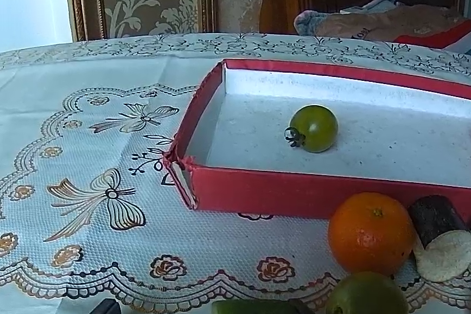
Q1. Test: the green tomato at (x=313, y=126) width greater than 3 inches?
A1. No

Q2. Which is closer: the small orange at (x=370, y=231), the green tomato at (x=313, y=126)?
A2. The small orange

